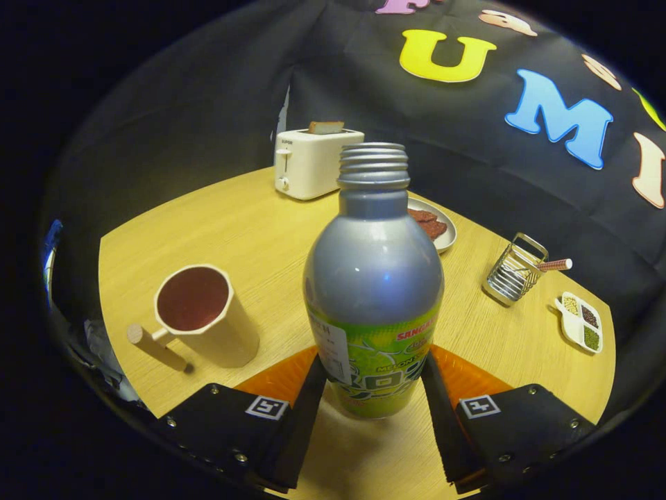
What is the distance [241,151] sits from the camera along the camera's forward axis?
83.8 centimetres

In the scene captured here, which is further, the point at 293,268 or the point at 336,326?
the point at 293,268

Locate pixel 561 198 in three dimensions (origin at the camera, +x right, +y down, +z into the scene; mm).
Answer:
(586, -173, 354)

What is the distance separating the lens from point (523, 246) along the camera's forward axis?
0.47 metres

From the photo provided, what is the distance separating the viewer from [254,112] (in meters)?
0.76

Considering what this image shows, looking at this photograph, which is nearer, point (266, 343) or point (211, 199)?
point (266, 343)

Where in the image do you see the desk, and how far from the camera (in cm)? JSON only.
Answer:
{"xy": [260, 228], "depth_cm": 45.5}

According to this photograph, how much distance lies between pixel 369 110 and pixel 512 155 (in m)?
0.50

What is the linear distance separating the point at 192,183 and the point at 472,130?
3.188ft

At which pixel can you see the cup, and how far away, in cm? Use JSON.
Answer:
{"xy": [201, 313], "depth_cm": 23.9}

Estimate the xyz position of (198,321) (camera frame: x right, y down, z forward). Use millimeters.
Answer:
(-173, 95, 234)

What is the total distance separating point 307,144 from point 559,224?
687 mm

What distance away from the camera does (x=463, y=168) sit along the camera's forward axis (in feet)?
1.78

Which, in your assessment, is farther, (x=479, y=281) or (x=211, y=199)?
(x=211, y=199)

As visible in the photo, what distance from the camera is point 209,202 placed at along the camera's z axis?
57.9 centimetres

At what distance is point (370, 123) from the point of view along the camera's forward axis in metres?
0.68

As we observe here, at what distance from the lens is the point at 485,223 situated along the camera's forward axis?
56.5 centimetres

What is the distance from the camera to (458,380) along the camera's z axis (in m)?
0.08

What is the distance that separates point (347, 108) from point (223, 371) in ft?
3.06

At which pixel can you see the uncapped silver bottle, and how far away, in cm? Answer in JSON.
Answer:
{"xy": [373, 278], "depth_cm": 7.6}
